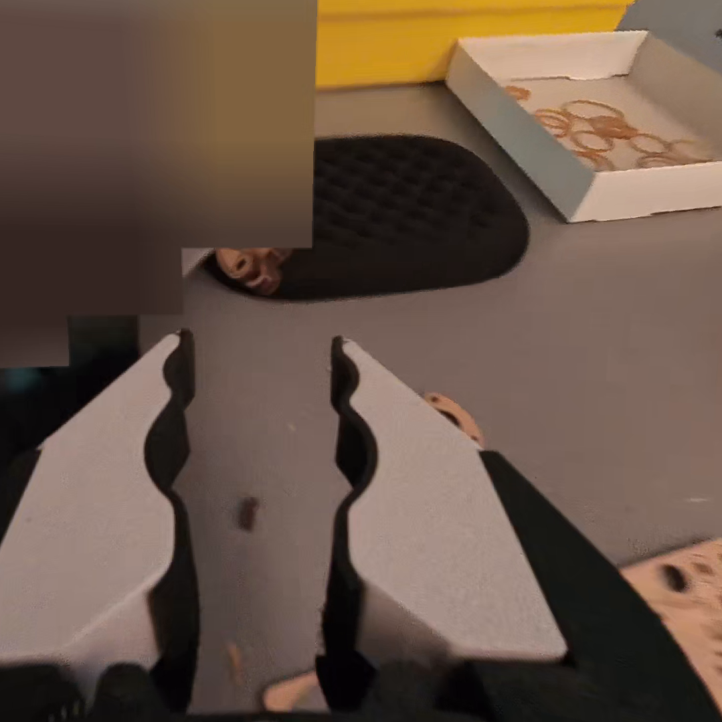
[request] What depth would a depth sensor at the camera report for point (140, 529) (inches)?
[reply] 3 in
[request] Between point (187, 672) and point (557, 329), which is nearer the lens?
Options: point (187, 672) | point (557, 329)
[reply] point (187, 672)
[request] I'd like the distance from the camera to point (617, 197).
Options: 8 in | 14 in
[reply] 14 in
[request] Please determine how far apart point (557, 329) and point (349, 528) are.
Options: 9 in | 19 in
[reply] 9 in
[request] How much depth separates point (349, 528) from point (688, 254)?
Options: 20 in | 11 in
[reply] 11 in
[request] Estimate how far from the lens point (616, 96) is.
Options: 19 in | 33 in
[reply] 19 in
